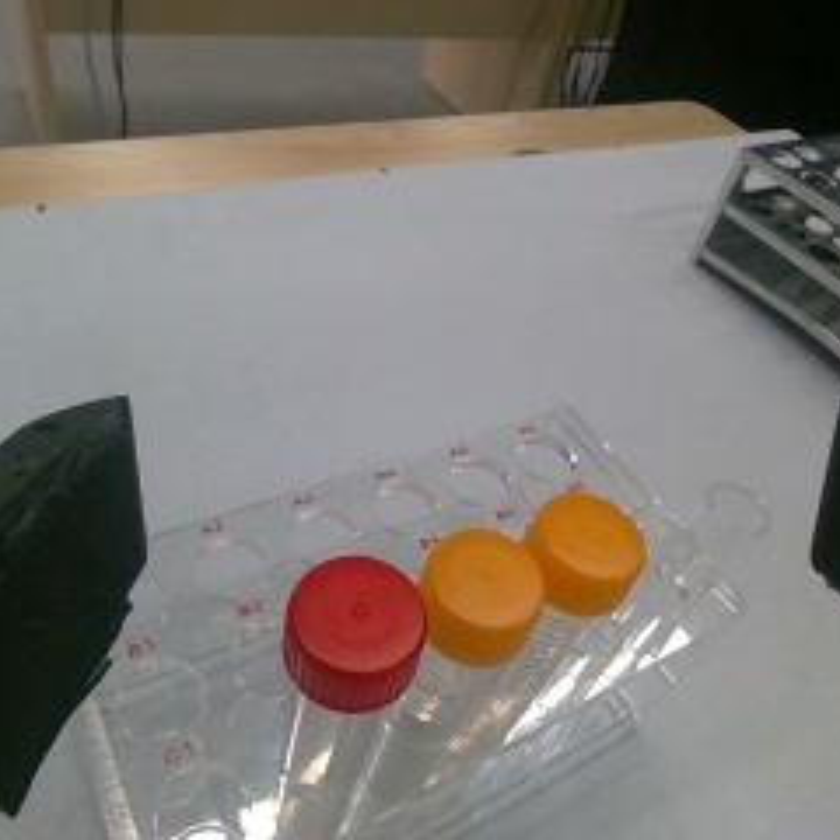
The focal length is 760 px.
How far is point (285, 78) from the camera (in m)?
2.106
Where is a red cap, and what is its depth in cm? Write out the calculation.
Location: (355, 610)
Endpoints: (355, 558), (355, 712)
Size in the image = 712 - 558 = 154 px
True size ≈ 2.2 cm
Depth = focal length · true size / size in the image = 760 · 2.2 / 154 = 10.9 cm
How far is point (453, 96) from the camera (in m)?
2.180
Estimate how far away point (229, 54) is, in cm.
215.5
